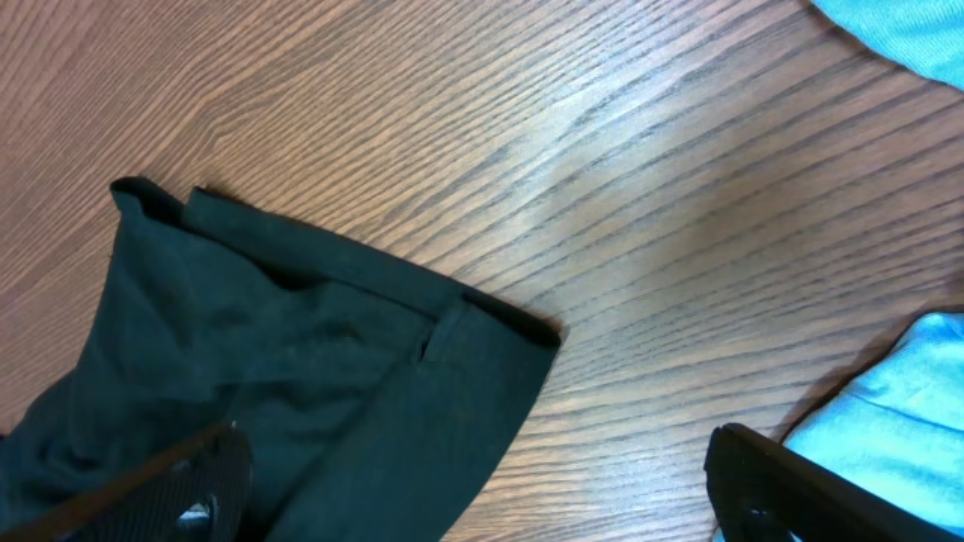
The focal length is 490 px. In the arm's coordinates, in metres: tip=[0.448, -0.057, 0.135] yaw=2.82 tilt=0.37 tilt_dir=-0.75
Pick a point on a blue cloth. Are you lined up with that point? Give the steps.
Blue cloth: pixel (912, 29)
Where the gripper would land: (581, 265)
Error right in the picture ≈ 0.102 m
Error up in the picture ≈ 0.092 m
Picture right, in the arm's axes = (cos(yaw), sin(yaw)) = (cos(2.82), sin(2.82)) = (-0.949, 0.316)
Picture up, in the arm's axes = (-sin(yaw), cos(yaw)) = (-0.316, -0.949)
Move = error right × picture right + error up × picture up = 0.102 × (-0.949, 0.316) + 0.092 × (-0.316, -0.949) = (-0.126, -0.055) m
New position = tip + move = (0.448, -0.057) + (-0.126, -0.055) = (0.322, -0.112) m
Length of the move = √((-0.126)² + (-0.055)²) = 0.137 m
Lined up (within 0.02 m)? 0.137 ≥ 0.02, so no
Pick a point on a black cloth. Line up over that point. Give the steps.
Black cloth: pixel (276, 330)
Where the gripper would land: (581, 265)
Error right in the picture ≈ -0.177 m
Error up in the picture ≈ -0.057 m
Picture right, in the arm's axes = (cos(yaw), sin(yaw)) = (cos(2.82), sin(2.82)) = (-0.949, 0.316)
Picture up, in the arm's axes = (-sin(yaw), cos(yaw)) = (-0.316, -0.949)
Move = error right × picture right + error up × picture up = -0.177 × (-0.949, 0.316) + (-0.057) × (-0.316, -0.949) = (0.186, -0.002) m
New position = tip + move = (0.448, -0.057) + (0.186, -0.002) = (0.634, -0.059) m
Length of the move = √(0.186² + (-0.002)²) = 0.186 m
Lined up before the move (within 0.02 m)? 0.186 ≥ 0.02, so no
